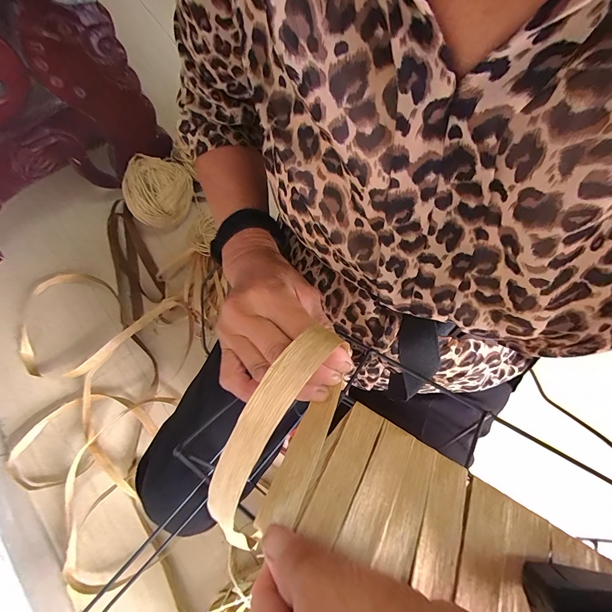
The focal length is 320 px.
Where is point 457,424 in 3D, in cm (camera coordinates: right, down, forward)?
(18.5, 14.5, 38.5)

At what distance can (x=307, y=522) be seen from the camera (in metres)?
0.19

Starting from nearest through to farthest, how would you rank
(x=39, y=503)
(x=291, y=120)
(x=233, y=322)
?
(x=291, y=120), (x=233, y=322), (x=39, y=503)

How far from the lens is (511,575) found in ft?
0.56

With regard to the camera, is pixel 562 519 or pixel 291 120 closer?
pixel 291 120

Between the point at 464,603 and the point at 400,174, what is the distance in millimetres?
223

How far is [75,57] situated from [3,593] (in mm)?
1025

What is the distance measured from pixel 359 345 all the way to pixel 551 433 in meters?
0.93

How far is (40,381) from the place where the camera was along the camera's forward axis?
0.84m

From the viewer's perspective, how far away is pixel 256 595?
162 millimetres

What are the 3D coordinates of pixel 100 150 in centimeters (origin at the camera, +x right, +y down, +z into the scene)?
(-52.8, -40.1, 81.4)

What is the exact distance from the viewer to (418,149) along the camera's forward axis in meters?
0.15

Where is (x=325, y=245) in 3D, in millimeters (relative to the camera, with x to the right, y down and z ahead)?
(14, -44, 230)

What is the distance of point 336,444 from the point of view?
21.8 centimetres

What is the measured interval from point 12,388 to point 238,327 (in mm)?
921

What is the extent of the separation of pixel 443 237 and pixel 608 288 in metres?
0.08

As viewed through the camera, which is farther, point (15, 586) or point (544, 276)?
point (15, 586)

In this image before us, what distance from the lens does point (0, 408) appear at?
0.77 metres

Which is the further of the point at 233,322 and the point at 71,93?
the point at 71,93

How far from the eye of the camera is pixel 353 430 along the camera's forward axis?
218 millimetres

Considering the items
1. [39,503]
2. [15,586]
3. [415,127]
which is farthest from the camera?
[39,503]

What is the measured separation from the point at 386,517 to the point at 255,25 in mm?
296

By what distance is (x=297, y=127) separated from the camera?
19.6cm
